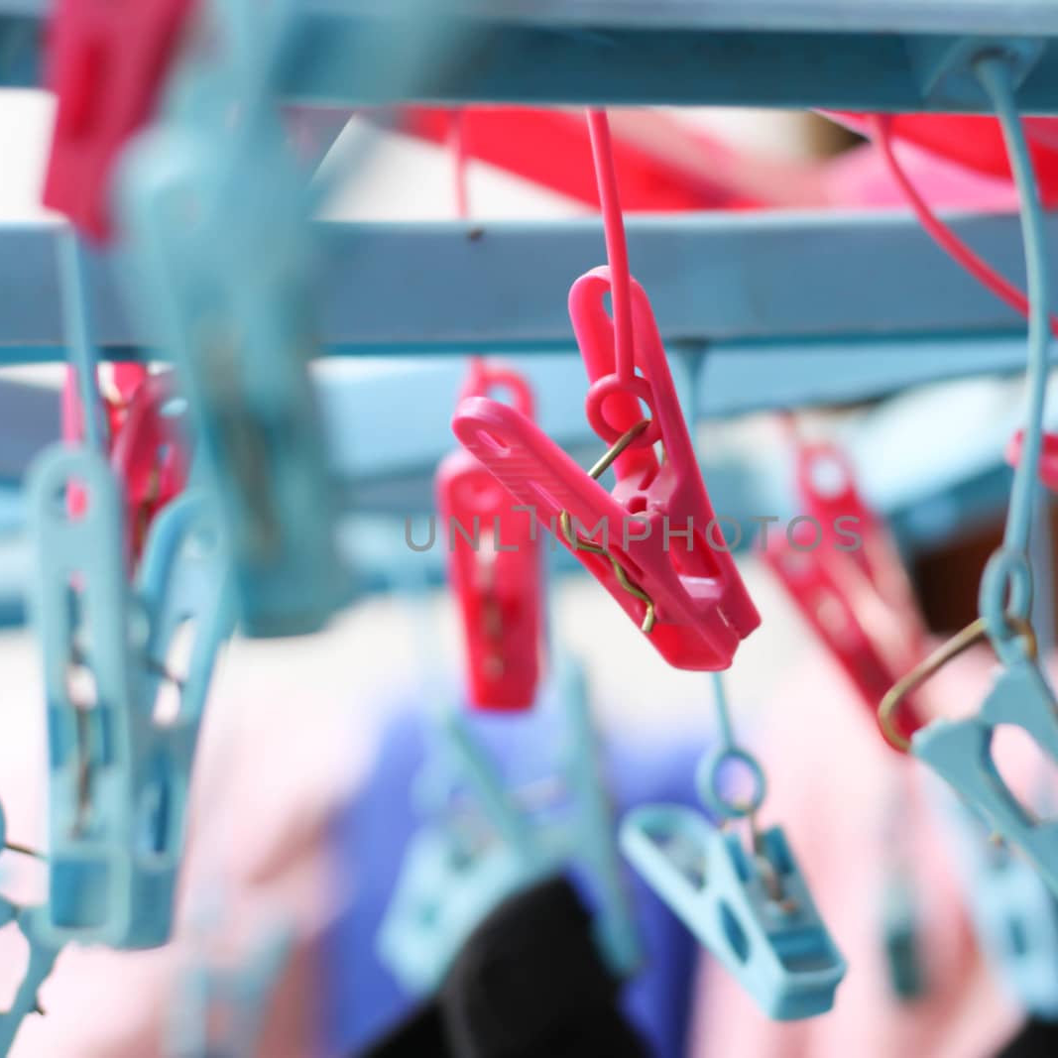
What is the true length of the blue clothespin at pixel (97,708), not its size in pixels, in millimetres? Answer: 66 millimetres
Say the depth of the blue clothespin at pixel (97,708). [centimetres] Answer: 31.4 centimetres
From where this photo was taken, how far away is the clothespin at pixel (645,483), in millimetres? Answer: 323 millimetres
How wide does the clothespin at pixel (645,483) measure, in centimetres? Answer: 2.5 centimetres
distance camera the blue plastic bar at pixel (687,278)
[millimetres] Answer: 386 millimetres
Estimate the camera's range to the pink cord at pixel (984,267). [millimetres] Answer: 353 millimetres
